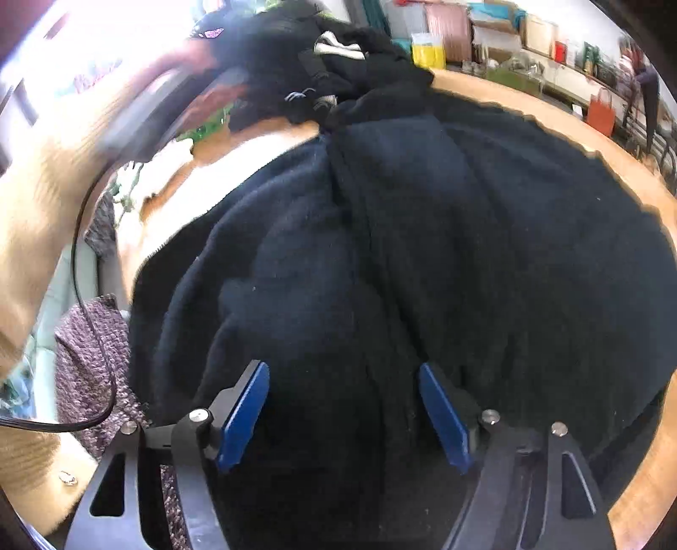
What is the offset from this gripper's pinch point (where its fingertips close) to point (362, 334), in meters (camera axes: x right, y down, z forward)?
(0.012, -0.016, 0.003)

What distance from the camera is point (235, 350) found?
13.3 cm

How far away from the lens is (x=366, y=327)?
133mm

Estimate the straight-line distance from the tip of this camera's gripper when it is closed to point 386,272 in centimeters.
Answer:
5.9

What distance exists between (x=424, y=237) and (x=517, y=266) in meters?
0.062

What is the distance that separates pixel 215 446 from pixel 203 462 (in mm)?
10

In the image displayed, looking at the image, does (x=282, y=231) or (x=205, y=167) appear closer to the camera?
(x=282, y=231)

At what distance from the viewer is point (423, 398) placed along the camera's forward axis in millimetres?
107

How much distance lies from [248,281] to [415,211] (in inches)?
4.72

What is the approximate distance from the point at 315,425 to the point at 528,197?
0.718 feet

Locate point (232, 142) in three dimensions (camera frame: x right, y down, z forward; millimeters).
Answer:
(-161, -232, 325)

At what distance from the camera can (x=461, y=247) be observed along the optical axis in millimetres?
143

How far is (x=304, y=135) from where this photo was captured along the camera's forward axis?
0.279 m

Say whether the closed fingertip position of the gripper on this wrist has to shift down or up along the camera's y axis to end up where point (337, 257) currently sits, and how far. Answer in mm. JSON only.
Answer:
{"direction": "up", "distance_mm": 59}

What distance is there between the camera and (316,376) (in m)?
0.123

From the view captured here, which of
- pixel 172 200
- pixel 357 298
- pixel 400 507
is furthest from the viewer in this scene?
pixel 172 200

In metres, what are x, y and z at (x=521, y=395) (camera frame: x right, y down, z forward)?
(0.091, 0.050, 0.098)

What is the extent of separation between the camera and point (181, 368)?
13.1 cm

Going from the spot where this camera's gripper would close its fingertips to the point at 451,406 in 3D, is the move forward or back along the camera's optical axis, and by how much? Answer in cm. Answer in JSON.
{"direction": "back", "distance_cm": 4.8}

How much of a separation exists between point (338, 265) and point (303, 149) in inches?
6.22

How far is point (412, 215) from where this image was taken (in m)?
0.162

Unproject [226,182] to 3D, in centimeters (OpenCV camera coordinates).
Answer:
(-13.0, -13.0, 26.5)

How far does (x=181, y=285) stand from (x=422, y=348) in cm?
15.9

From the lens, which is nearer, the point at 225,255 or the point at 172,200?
the point at 225,255

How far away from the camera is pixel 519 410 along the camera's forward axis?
9.5 centimetres

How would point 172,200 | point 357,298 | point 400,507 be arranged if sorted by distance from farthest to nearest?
point 172,200 > point 357,298 > point 400,507

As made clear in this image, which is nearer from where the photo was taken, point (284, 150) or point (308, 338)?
point (308, 338)
